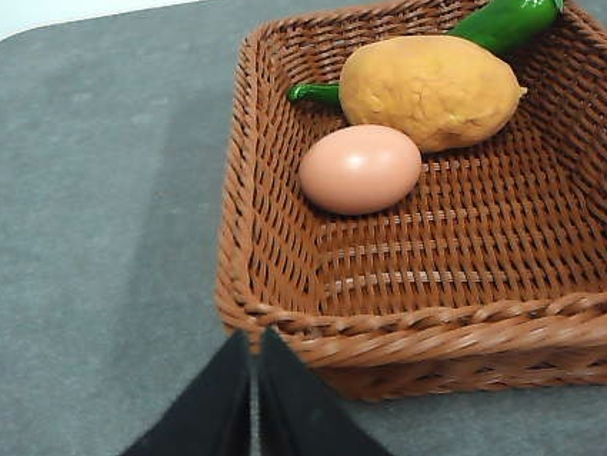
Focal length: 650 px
Which of the two, the pale egg at (359, 167) or the wicker basket at (430, 328), is further from the camera?

The pale egg

In this picture, how far from the camera is the orange-yellow round fruit at (430, 92)? (in inches)

12.8 inches

Can you tell how much farther the camera is from the surface at (426, 50) than from the surface at (296, 435)? (in inches)

9.8 inches

Measure how far the pale egg at (359, 167) and the wicker basket at (430, 328) are from each other. (in inches)

4.7 inches

Depth estimate for the green pepper at (516, 12), please. (in inches)

14.5 inches

Work out how far the surface at (573, 400) is from the camera's viewpoint. (in inches)

9.7 inches

How far is the orange-yellow round fruit at (430, 92) away from the surface at (424, 429)? (in inches)

6.5 inches

Out of the surface at (240, 152) and the surface at (424, 429), which is closer in?

The surface at (424, 429)

